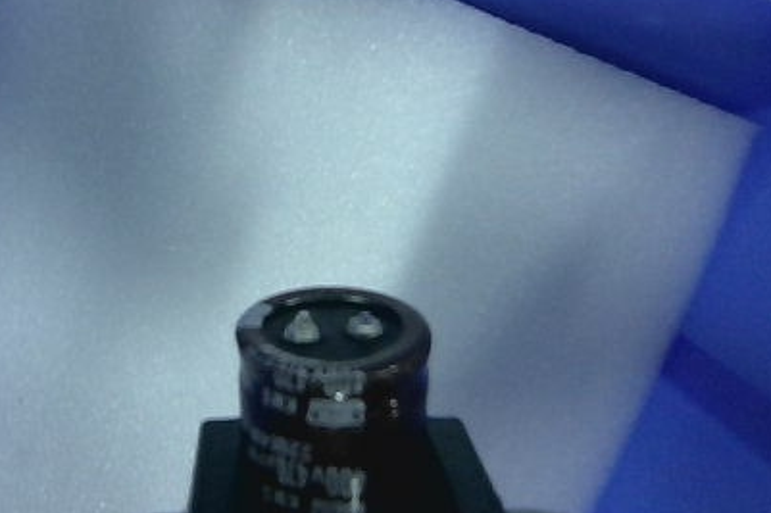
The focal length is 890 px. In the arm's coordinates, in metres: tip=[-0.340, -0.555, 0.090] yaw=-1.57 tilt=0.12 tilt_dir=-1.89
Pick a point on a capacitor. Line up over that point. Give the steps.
Capacitor: pixel (333, 356)
Going straight down, the gripper lands at: (331, 471)
Error right in the image ≈ -0.002 m
Error up in the image ≈ 0.027 m
Image right, in the arm's axes = (cos(yaw), sin(yaw)) = (cos(-1.57), sin(-1.57)) = (0.001, -1.000)
Image up, in the arm's axes = (-sin(yaw), cos(yaw)) = (1.000, 0.001)
Move = error right · image right + error up · image up = -0.002 · (0.001, -1.000) + 0.027 · (1.000, 0.001) = (0.027, 0.002) m
Goal = tip + move = (-0.340, -0.555) + (0.027, 0.002) = (-0.313, -0.553) m
Length of the move = √(0.027² + 0.002²) = 0.027 m
Lined up to begin with (within 0.02 m)? 0.027 ≥ 0.02, so no
